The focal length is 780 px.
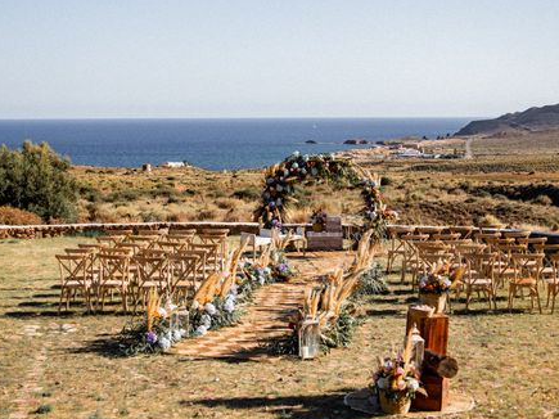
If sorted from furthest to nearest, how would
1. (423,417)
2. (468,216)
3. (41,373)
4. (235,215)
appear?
(468,216), (235,215), (41,373), (423,417)

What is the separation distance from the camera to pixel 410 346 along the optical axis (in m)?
7.55

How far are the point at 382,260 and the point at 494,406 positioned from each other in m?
10.0

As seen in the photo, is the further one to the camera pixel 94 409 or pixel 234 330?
pixel 234 330

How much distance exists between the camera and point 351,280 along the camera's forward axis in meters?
10.8

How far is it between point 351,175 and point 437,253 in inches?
217

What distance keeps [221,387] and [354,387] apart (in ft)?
4.54

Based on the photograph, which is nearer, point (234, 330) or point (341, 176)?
point (234, 330)

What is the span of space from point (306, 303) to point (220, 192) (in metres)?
29.5

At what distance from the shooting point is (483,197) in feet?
131

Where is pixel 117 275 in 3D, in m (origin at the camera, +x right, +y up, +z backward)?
(-2.70, -1.10, -13.22)

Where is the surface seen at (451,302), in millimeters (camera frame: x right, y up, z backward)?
(2922, -1582, -13124)

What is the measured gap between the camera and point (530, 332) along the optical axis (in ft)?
35.4

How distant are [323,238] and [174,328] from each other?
8.77 metres

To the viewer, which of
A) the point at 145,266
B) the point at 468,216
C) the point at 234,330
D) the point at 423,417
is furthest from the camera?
the point at 468,216

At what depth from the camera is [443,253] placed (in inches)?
521

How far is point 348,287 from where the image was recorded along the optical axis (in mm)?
10835

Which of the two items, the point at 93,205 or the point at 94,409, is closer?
the point at 94,409

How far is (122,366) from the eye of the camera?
9.05 m

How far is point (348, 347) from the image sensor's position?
32.7ft

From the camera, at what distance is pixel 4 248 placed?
1860cm

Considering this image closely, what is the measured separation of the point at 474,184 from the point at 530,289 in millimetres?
34201

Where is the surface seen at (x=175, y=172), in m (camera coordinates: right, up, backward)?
(-7.81, 2.77, -59.03)
